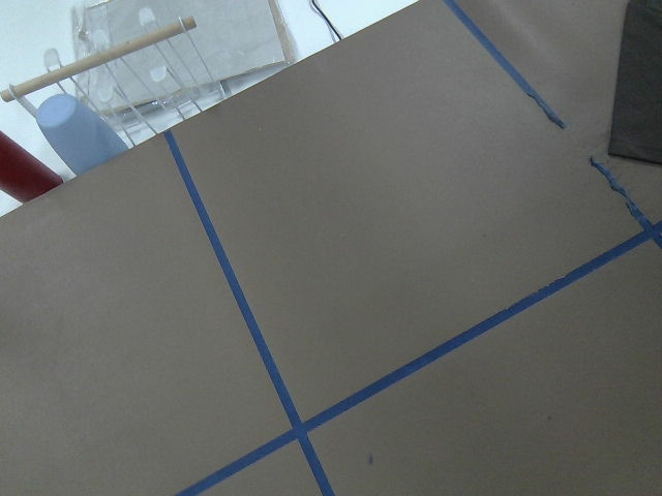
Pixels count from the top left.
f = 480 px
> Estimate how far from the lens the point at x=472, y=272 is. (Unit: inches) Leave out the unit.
18.5
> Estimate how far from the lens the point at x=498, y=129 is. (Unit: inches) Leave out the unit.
20.6
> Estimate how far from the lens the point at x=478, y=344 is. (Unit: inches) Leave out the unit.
17.6
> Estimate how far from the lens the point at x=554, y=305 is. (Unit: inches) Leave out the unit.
17.7
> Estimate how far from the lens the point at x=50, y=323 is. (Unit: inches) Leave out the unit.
20.4
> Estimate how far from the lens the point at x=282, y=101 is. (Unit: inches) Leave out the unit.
22.8
